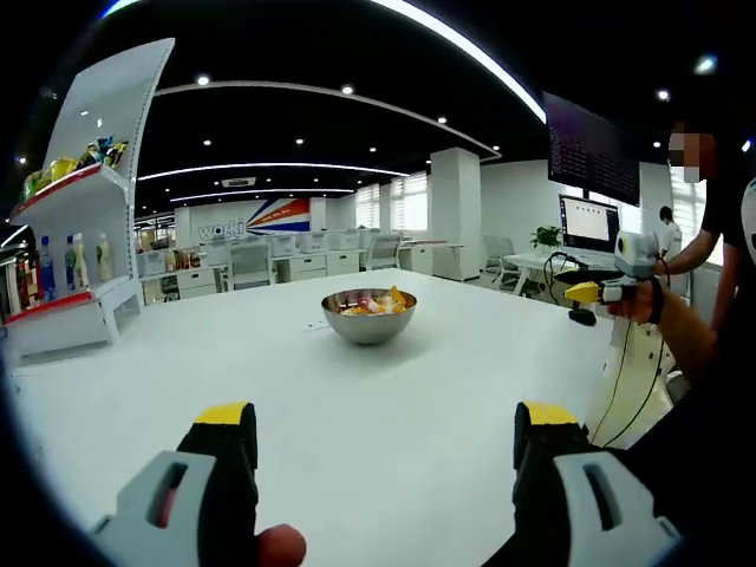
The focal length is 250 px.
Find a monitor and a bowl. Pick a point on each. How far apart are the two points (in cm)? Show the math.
Monitor: pixel (588, 221), depth: about 75.7 cm
Bowl: pixel (360, 330), depth: about 45.5 cm
Difference in the image plane: about 96.3 cm
Depth difference = 75.7 - 45.5 = 30.2 cm
Total distance = sqrt(difference in the image plane^2 + depth difference^2) = sqrt(96.3^2 + 30.2^2) = 100.9 cm
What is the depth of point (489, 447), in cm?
23.1
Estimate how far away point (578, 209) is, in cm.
76.8
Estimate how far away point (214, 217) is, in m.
5.940
